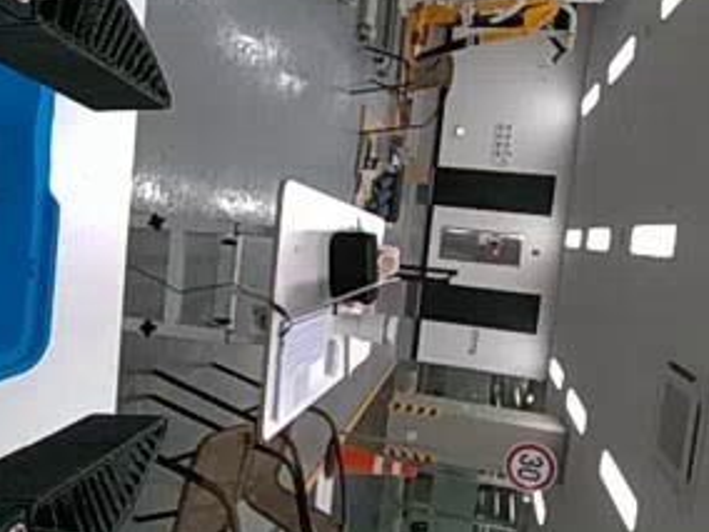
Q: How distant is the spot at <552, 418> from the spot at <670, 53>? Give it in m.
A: 5.390 m
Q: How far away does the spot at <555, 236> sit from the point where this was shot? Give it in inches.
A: 358.7 in
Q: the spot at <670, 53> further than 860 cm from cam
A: no
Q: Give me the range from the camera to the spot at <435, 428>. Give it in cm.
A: 818.2 cm
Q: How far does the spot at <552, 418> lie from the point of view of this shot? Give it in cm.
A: 821.0 cm
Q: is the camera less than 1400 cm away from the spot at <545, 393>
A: yes
